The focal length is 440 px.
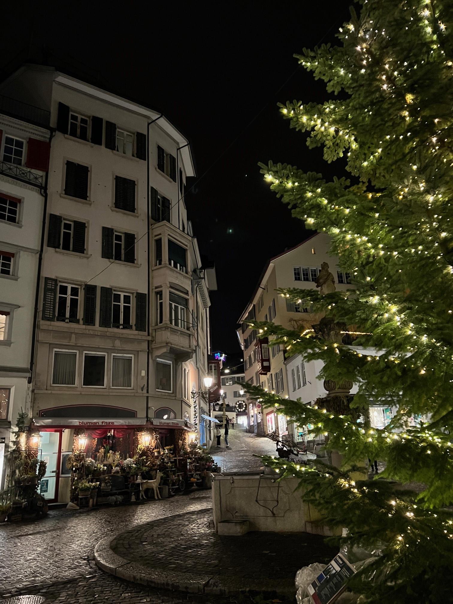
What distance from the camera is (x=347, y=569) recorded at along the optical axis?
4617mm

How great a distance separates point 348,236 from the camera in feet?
16.6

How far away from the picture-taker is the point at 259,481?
1005 cm

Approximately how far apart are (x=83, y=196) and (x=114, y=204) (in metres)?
1.76

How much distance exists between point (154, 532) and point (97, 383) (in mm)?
12163

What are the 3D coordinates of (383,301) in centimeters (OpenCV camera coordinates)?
(160, -1, 446)

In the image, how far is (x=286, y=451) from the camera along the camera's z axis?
80.1 ft

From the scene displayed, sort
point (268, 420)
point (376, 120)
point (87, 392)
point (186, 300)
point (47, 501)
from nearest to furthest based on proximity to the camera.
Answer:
point (376, 120) < point (47, 501) < point (87, 392) < point (186, 300) < point (268, 420)

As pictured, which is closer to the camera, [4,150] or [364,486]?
[364,486]

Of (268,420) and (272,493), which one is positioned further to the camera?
(268,420)

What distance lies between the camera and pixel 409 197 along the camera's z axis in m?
4.07

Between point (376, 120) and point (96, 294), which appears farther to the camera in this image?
point (96, 294)

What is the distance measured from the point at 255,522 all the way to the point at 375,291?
757 cm

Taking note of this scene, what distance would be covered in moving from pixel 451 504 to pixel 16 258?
2107 centimetres

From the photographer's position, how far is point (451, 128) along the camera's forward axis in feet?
14.8

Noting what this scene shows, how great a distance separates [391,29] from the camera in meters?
4.66

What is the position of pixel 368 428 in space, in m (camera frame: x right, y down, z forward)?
(1.43, 1.27, 4.41)

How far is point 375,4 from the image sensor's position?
509 cm

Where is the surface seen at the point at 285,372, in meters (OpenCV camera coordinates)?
(5.22, 6.29, 38.94)

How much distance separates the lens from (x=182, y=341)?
24.5 meters

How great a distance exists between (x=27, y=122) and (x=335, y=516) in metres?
25.1

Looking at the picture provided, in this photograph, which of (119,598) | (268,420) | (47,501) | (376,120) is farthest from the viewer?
(268,420)

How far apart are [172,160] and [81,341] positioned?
14654 mm
